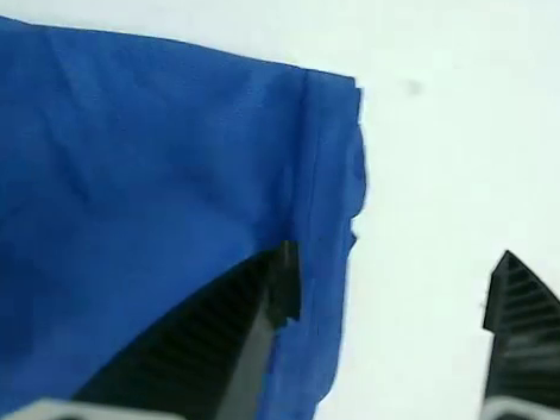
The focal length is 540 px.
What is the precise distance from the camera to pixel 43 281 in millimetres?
201

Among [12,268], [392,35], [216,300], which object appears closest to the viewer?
[216,300]

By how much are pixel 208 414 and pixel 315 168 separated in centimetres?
15.1

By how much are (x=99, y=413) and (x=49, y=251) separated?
135 millimetres

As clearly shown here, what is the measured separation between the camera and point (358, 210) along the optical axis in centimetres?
23.8

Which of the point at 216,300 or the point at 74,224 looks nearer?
the point at 216,300

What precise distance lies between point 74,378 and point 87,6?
14.0 centimetres

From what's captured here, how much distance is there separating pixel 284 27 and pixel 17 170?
123mm

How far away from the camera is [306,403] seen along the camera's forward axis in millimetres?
221

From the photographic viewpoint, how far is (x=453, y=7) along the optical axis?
0.27m

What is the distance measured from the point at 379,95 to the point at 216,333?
0.18m

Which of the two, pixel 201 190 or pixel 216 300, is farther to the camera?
pixel 201 190

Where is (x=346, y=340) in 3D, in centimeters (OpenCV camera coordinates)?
(2.9, 5.6, 23.7)

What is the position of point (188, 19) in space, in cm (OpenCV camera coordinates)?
(-3.8, -7.9, 22.4)

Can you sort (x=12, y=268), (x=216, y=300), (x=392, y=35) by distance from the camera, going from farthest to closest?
(x=392, y=35) → (x=12, y=268) → (x=216, y=300)

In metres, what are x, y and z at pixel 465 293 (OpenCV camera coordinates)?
(0.088, 0.040, 0.256)

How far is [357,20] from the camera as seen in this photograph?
24.9 cm

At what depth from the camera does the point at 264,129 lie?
22.3cm

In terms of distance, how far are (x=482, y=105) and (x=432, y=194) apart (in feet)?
0.19

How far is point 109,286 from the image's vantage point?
207 millimetres

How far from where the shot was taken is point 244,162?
0.22 m

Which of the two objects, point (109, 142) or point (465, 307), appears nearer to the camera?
point (109, 142)

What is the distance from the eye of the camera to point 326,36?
0.798ft
